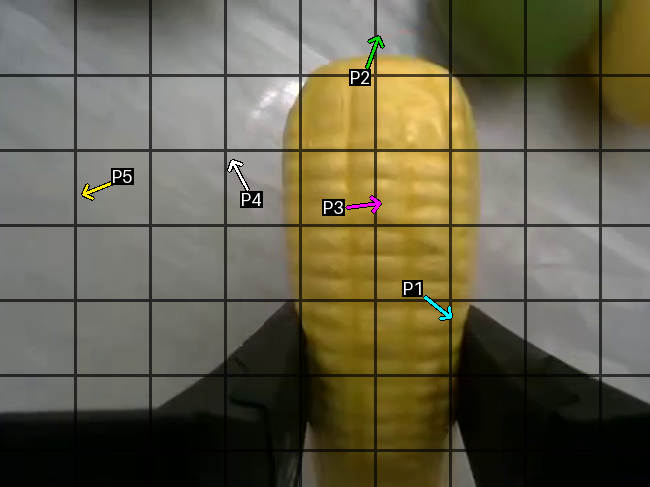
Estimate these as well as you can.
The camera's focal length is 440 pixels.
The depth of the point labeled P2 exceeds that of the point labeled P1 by 0.069 meters.
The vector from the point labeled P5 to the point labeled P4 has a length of 0.051 meters.
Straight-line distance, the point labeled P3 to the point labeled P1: 0.025 meters.
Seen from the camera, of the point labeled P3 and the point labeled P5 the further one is the point labeled P5.
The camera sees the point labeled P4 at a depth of 0.149 meters.
